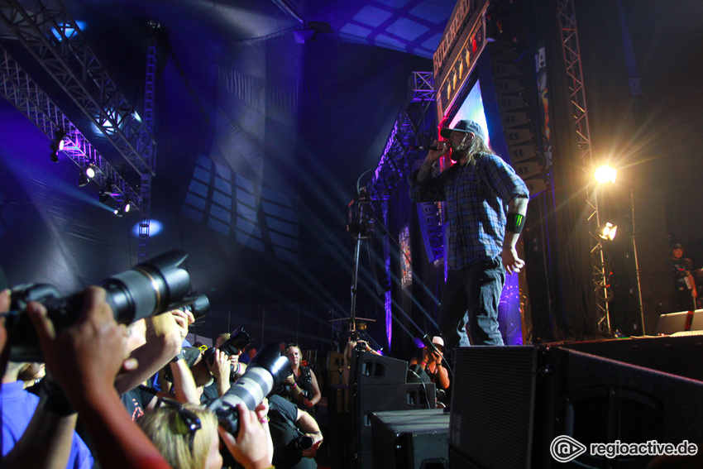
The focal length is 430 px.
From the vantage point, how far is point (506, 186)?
209 centimetres

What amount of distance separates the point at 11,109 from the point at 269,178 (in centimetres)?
563

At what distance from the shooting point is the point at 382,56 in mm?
8211

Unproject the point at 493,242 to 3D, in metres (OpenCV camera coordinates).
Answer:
(0.71, 0.04, 2.13)

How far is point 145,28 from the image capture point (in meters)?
9.45

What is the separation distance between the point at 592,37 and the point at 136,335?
4.87 m

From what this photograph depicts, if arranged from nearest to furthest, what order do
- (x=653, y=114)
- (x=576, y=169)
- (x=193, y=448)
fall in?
(x=193, y=448), (x=576, y=169), (x=653, y=114)

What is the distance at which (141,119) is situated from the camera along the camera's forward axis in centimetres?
997

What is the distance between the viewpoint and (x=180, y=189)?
11258 millimetres

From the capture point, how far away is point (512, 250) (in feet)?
7.04

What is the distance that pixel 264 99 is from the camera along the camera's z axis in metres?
9.45

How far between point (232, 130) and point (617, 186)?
8395 millimetres

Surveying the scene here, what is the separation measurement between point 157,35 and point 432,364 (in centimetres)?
945

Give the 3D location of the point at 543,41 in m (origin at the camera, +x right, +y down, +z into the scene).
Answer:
(1.94, -1.94, 4.29)

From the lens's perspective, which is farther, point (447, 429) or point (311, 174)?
point (311, 174)

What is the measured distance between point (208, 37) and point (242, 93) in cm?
138

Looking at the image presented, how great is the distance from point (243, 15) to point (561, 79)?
5.44 m

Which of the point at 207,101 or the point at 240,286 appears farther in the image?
the point at 240,286

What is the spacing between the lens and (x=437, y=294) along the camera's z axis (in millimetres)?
8258

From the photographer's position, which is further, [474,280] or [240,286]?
[240,286]

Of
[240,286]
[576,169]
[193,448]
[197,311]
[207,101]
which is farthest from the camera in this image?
[240,286]

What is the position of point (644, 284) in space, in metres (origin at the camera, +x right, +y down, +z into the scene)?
(3.15, 0.54, 4.58)

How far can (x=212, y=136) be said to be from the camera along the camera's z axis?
10594 millimetres
